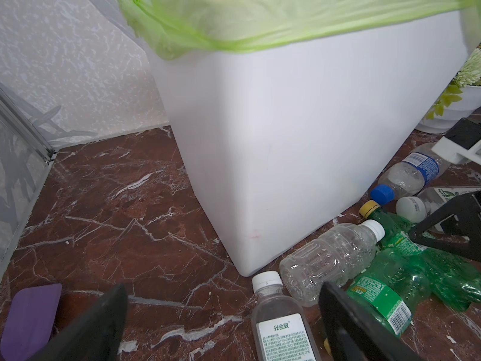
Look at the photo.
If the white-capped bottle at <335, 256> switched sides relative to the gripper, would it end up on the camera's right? no
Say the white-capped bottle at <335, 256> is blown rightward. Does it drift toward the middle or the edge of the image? the edge
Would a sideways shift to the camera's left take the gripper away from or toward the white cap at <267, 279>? away from
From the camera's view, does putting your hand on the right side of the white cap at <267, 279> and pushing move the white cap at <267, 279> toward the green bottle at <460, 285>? no
